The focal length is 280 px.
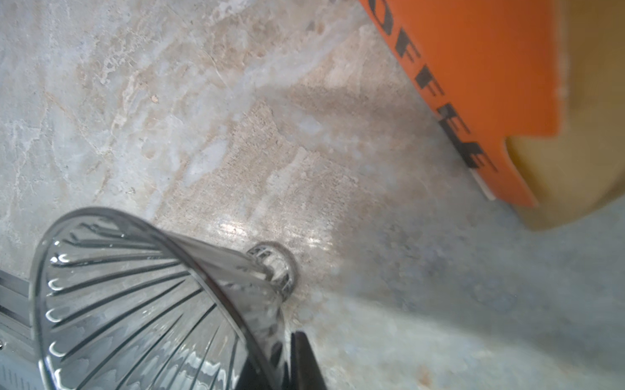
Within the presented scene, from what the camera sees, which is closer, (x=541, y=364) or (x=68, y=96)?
(x=541, y=364)

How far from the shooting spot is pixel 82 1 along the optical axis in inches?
6.43

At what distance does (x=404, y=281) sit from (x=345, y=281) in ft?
0.090

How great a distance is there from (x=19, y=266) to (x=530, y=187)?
0.365 m

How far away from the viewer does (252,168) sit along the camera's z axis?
149mm

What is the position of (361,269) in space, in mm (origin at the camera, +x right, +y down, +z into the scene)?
(23, 34, 142)

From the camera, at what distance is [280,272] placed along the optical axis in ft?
0.507

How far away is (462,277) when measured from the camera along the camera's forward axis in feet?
0.425

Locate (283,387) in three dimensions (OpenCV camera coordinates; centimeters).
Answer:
(-0.7, 4.3, 6.9)

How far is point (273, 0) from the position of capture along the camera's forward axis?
131 mm

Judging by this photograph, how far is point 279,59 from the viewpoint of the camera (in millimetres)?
135

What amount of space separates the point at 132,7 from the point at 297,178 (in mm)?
138

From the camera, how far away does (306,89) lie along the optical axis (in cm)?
13.4

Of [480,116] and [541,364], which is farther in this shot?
[541,364]

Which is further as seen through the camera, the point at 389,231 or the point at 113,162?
the point at 113,162

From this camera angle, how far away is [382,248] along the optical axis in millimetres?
137

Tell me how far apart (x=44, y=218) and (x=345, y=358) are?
0.252 meters

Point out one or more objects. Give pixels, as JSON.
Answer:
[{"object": "clear ribbed glass dripper", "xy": [142, 318]}]
